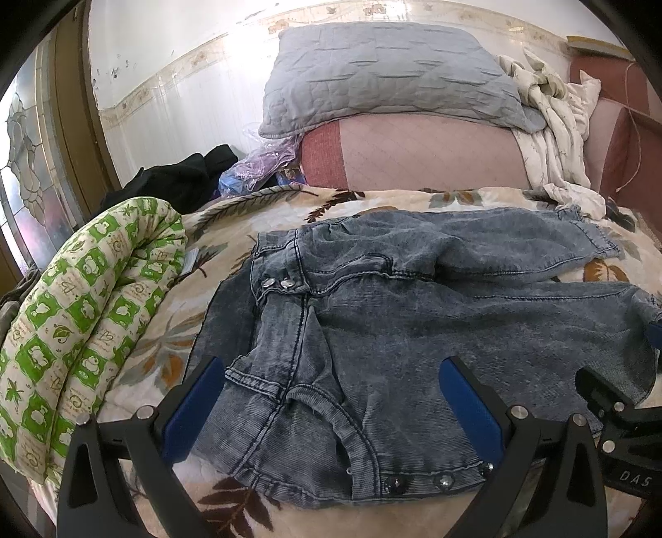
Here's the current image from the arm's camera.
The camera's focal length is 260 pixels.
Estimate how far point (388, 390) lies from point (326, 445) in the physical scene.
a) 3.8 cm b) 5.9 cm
b)

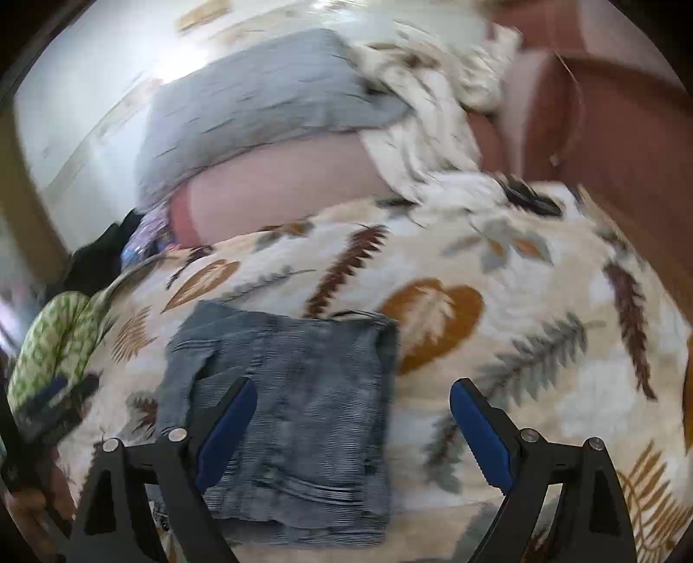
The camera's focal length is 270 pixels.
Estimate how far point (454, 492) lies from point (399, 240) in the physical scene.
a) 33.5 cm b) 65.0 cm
a)

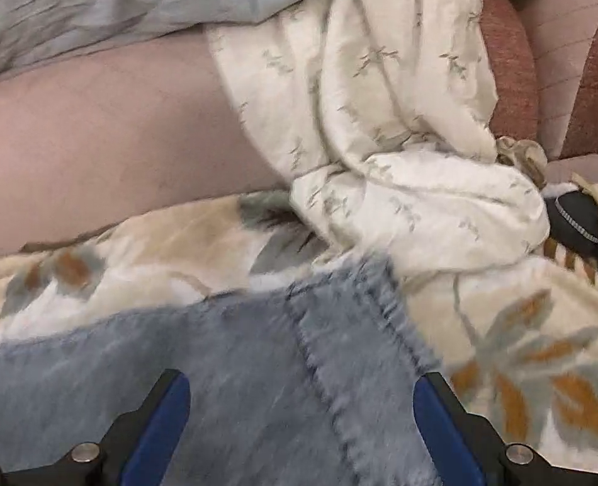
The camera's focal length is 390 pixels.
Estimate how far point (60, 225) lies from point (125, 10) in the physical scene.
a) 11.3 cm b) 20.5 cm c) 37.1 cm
b)

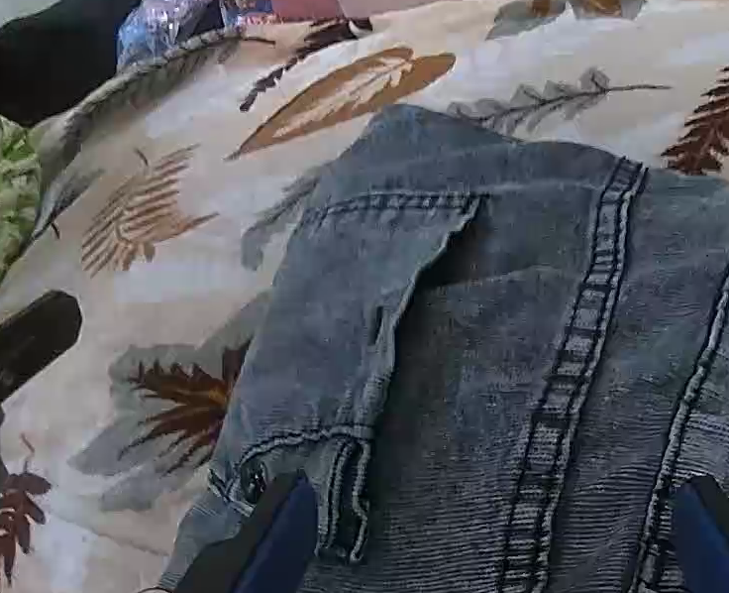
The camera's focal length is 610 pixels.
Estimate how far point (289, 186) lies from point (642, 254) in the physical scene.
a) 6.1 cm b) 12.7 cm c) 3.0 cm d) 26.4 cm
d)

